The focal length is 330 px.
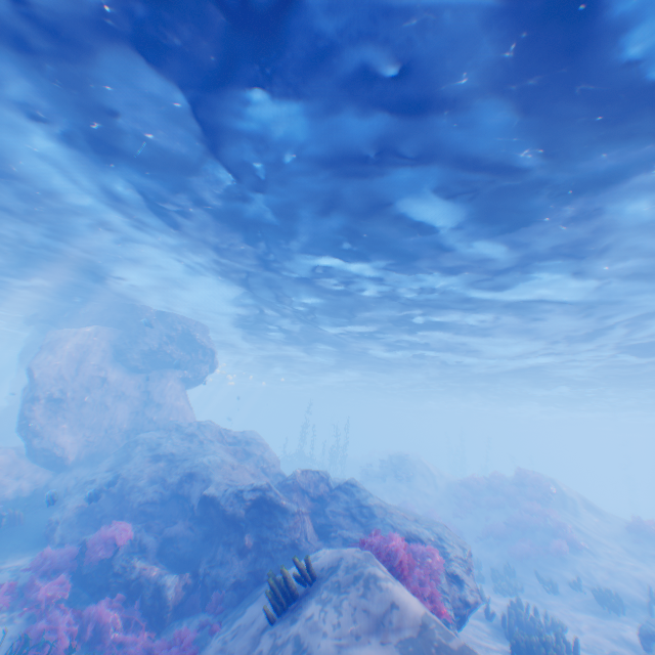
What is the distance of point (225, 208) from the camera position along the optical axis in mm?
11328

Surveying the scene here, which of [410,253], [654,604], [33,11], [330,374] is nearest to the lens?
[33,11]

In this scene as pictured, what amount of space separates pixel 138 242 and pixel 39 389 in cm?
1001

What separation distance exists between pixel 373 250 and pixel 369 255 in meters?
0.41

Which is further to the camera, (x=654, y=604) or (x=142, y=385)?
(x=142, y=385)

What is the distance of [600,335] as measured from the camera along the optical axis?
1897 cm

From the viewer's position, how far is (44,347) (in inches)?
752

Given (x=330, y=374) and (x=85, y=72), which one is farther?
(x=330, y=374)

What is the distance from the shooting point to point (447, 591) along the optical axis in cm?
892

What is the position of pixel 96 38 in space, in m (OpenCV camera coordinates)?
(-4.59, -5.75, 6.52)

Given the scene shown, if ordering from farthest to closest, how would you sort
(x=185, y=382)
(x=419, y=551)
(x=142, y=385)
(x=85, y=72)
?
(x=185, y=382) > (x=142, y=385) > (x=419, y=551) > (x=85, y=72)

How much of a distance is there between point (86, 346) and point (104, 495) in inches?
410

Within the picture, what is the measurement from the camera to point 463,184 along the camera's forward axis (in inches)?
360

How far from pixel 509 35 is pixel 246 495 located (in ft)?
43.3

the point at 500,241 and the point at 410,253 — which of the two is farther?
the point at 410,253

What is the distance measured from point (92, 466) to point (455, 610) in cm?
1824

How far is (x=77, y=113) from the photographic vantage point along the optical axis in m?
8.25

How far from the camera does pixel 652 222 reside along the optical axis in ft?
32.0

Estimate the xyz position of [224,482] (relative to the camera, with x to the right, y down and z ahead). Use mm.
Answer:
(-3884, 5855, 12367)

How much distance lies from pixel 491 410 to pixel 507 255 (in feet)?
196

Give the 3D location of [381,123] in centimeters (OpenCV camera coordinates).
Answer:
(125, -475, 762)

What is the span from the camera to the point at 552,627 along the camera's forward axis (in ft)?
39.8

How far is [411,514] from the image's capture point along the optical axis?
44.1 feet
